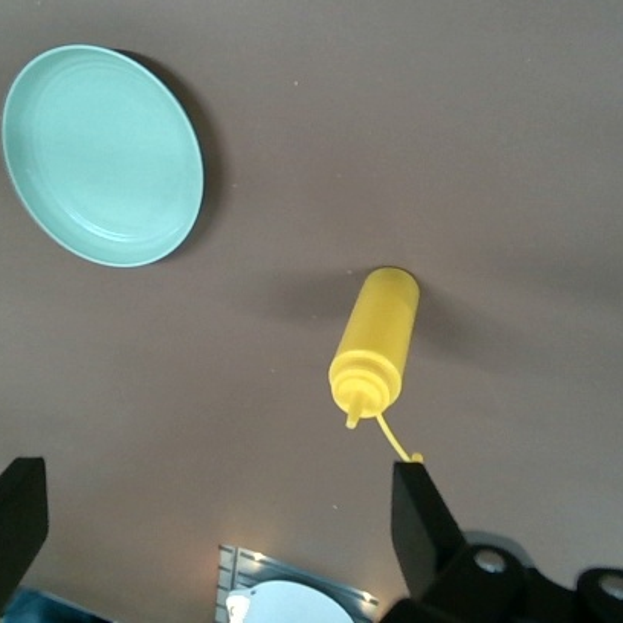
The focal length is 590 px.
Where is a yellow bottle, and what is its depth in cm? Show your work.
Position in the image: (367, 370)
Edge pixels: (340, 341), (406, 355)
Size in pixels = √((406 - 340)² + (355 - 341)²) = 67 px
Physical size ≈ 4.5 cm
Distance from the camera = focal length · physical size / size in pixels = 590 · 4.5 / 67 = 39.6 cm
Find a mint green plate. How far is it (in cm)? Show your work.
Position in the image: (98, 141)
Edge pixels: (19, 73), (183, 237)
Size in pixels = √((183 - 19)² + (237 - 73)²) = 232 px
Physical size ≈ 19.7 cm
Distance from the camera = focal length · physical size / size in pixels = 590 · 19.7 / 232 = 50.1 cm
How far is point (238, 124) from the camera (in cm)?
48.4
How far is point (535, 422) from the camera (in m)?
0.513
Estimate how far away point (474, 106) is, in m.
0.421
